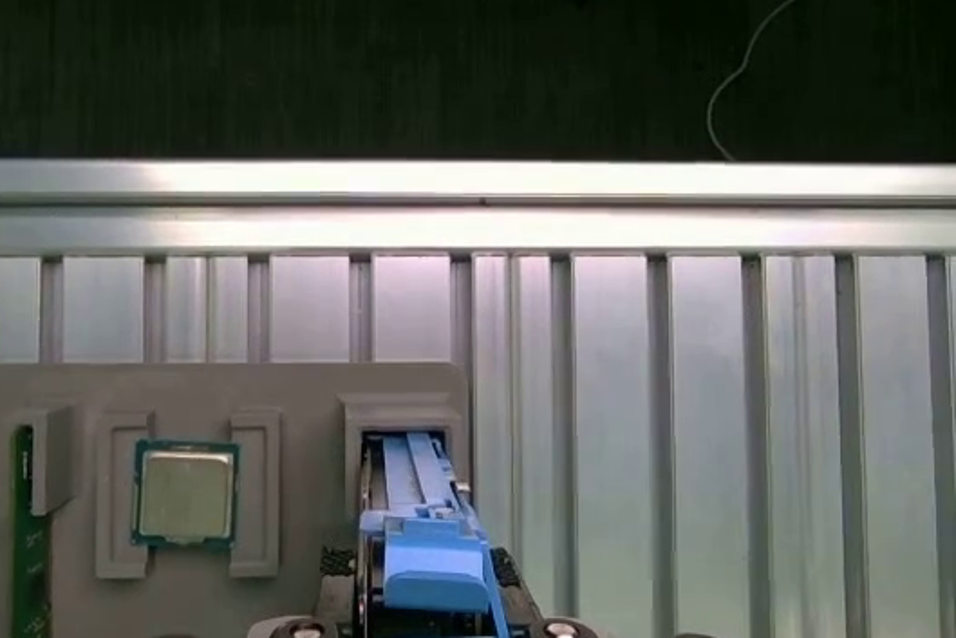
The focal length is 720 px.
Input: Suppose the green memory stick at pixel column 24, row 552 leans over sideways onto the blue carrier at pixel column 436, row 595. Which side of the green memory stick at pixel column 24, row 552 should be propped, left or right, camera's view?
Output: right
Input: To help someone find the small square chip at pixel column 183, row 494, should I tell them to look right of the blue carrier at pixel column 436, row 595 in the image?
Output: no
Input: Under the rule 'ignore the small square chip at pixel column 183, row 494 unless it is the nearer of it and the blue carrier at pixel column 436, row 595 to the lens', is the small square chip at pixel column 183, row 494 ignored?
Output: yes
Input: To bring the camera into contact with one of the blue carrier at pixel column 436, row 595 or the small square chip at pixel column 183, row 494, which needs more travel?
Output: the small square chip
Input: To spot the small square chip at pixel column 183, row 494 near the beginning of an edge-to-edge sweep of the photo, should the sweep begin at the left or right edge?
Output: left
